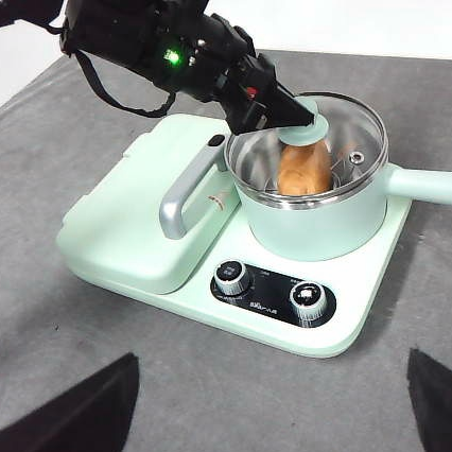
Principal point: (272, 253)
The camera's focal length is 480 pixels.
**Assuming the axes x right, y down, z forward, what is the location of the orange-brown potato in centimetres relative to the camera?**
(3.1, -8.5, 46.2)

**What is the position of the knob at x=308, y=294 in centimetres, measured from the camera along the axes x right, y down, z forward?**
(3.3, 3.9, 44.7)

